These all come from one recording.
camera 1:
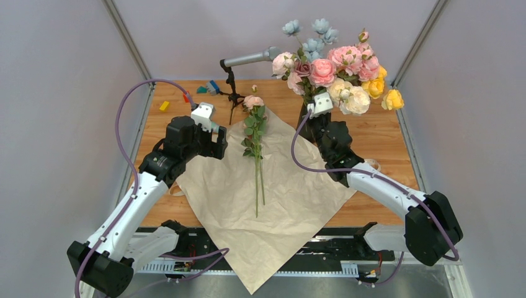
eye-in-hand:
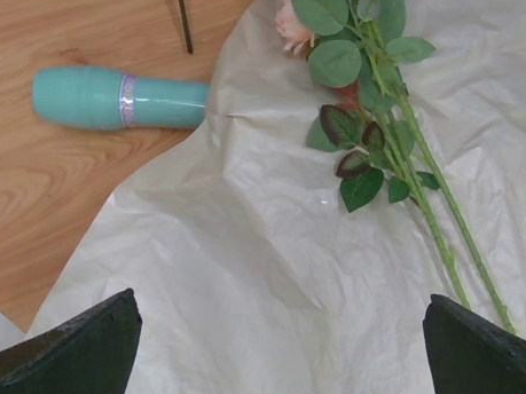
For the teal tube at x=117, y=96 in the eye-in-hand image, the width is 3.8 cm.
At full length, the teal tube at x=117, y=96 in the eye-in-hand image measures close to 11.9 cm.
